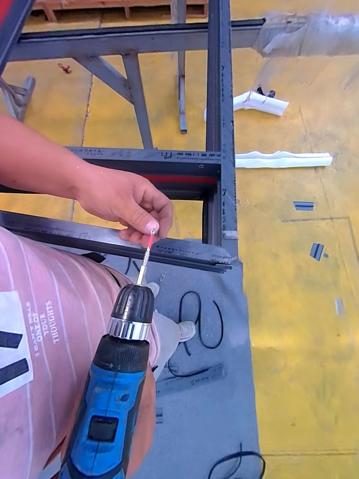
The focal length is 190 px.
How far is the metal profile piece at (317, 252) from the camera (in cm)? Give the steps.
Edge pixels: (319, 243), (314, 259)
Real size: about 11.9 cm
Size in pixels = sqrt((319 - 314)^2 + (259 - 243)^2) = 17 px
Distance = focal length * real size / size in pixels = 190 * 11.9 / 17 = 133.0 cm
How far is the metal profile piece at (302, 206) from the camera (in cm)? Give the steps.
Edge pixels: (293, 205), (314, 206)
Real size: about 16.1 cm
Size in pixels = sqrt((314 - 293)^2 + (206 - 205)^2) = 21 px
Distance = focal length * real size / size in pixels = 190 * 16.1 / 21 = 145.7 cm
